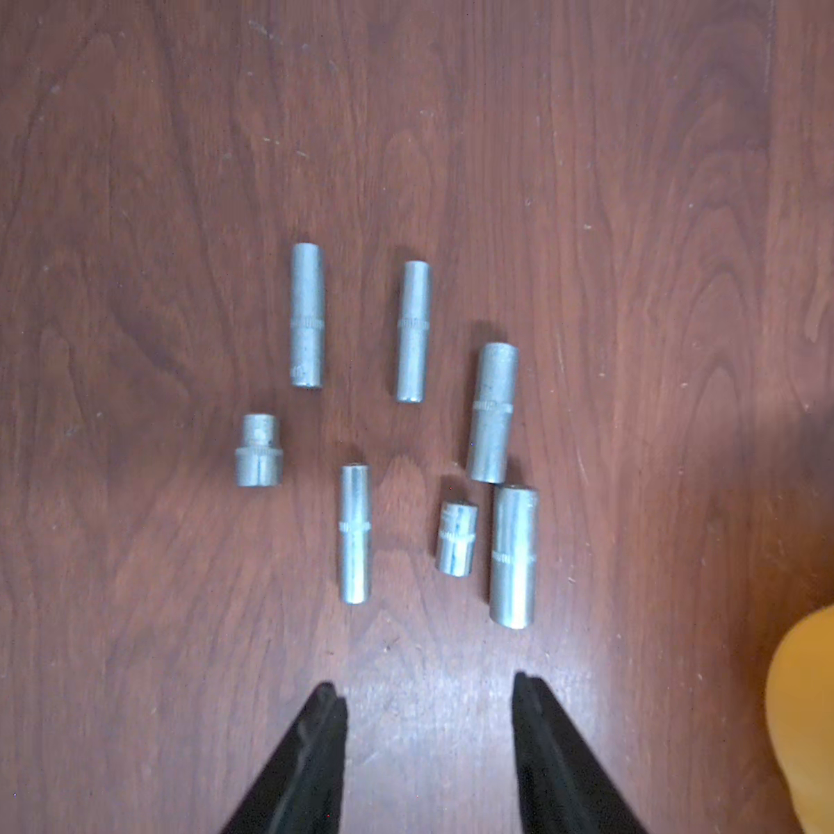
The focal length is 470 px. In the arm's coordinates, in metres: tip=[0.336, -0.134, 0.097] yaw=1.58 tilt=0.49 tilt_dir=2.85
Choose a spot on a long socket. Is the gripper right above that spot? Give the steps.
Long socket: pixel (354, 557)
Spot straight below the gripper: (402, 561)
Offset right in the image ≈ -0.018 m
Offset up in the image ≈ 0.004 m
Image right, in the arm's axes = (cos(yaw), sin(yaw)) = (cos(1.58), sin(1.58)) = (-0.009, 1.000)
Image up, in the arm's axes = (-sin(yaw), cos(yaw)) = (-1.000, -0.009)
Move = offset right * image right + offset up * image up = -0.018 * (-0.009, 1.000) + 0.004 * (-1.000, -0.009) = (-0.004, -0.018) m
Goal = tip + move = (0.336, -0.134) + (-0.004, -0.018) = (0.332, -0.152) m
Distance to move = sqrt((-0.004)^2 + (-0.018)^2) = 0.018 m
Lined up (within 0.02 m)? 0.018 < 0.02, so yes
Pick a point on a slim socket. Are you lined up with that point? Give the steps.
Slim socket: pixel (493, 406)
Spot straight below the gripper: (402, 561)
Offset right in the image ≈ 0.033 m
Offset up in the image ≈ 0.055 m
Image right, in the arm's axes = (cos(yaw), sin(yaw)) = (cos(1.58), sin(1.58)) = (-0.009, 1.000)
Image up, in the arm's axes = (-sin(yaw), cos(yaw)) = (-1.000, -0.009)
Move = offset right * image right + offset up * image up = 0.033 * (-0.009, 1.000) + 0.055 * (-1.000, -0.009) = (-0.055, 0.033) m
Goal = tip + move = (0.336, -0.134) + (-0.055, 0.033) = (0.281, -0.101) m
Distance to move = sqrt((-0.055)^2 + 0.033^2) = 0.064 m
Lined up (within 0.02 m)? 0.064 >= 0.02, so no
